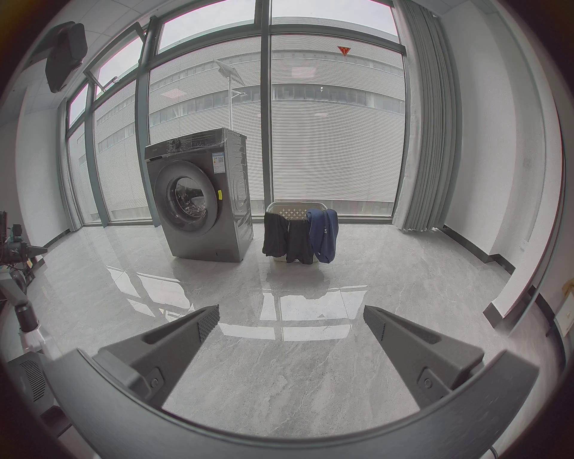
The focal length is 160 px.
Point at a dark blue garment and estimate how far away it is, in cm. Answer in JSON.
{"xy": [323, 232], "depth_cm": 86.5}
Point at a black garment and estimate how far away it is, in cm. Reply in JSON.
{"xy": [276, 223], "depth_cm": 88.4}
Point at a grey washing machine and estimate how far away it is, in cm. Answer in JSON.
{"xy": [198, 172], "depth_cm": 73.0}
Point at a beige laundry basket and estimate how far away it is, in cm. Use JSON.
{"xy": [294, 211], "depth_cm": 113.0}
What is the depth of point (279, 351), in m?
0.517
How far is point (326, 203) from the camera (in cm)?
164.6
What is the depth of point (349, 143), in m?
1.369
